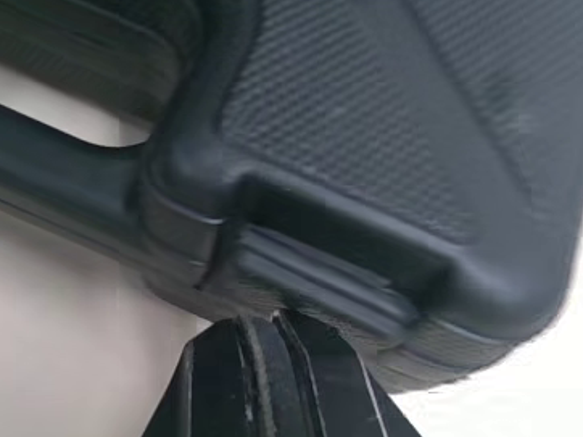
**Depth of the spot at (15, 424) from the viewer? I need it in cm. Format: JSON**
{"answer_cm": 11.4}

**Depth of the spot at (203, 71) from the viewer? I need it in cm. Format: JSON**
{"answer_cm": 9.2}

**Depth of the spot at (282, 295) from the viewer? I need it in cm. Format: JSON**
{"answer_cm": 9.6}

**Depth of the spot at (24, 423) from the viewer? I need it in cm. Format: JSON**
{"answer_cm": 11.4}

